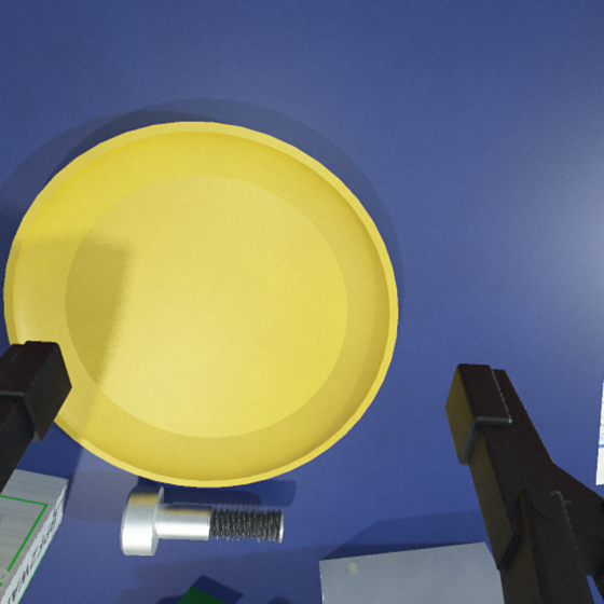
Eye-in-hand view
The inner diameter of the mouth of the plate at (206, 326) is 197 mm.
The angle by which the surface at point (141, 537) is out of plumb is 77°.
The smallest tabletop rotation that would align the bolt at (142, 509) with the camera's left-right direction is 6°.
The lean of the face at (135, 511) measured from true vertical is 35°.
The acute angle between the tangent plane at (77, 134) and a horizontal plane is 0°.
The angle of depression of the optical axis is 71°.
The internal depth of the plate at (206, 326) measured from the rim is 13 mm.
